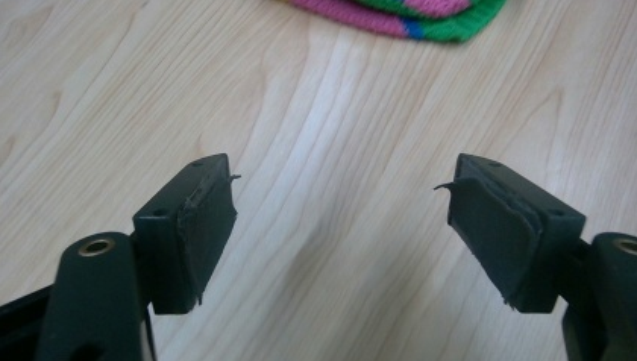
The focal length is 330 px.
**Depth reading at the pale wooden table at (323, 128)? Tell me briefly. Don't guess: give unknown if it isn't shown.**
Around 15.3 cm.

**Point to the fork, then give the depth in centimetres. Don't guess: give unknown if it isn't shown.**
unknown

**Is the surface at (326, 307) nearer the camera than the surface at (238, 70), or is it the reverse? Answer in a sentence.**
That would be the surface at (326, 307).

